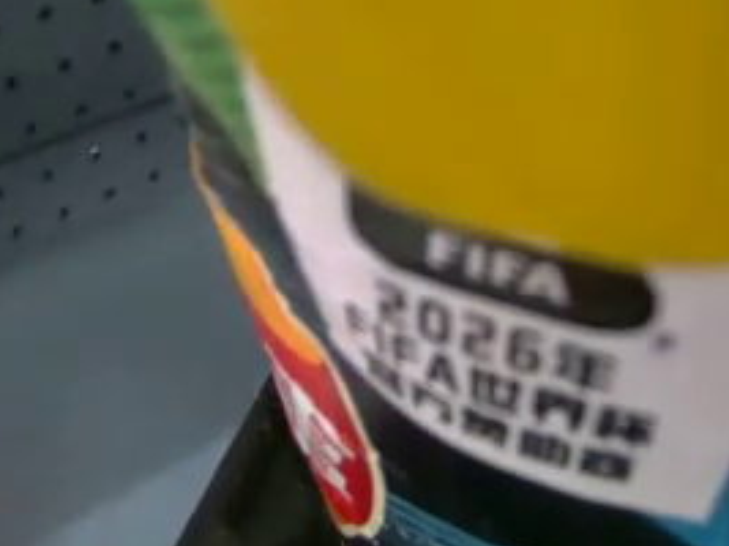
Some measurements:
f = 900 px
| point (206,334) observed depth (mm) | 425 |
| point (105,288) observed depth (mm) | 453 |
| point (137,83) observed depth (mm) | 462 |
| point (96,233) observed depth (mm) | 485 |
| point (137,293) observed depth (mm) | 448 |
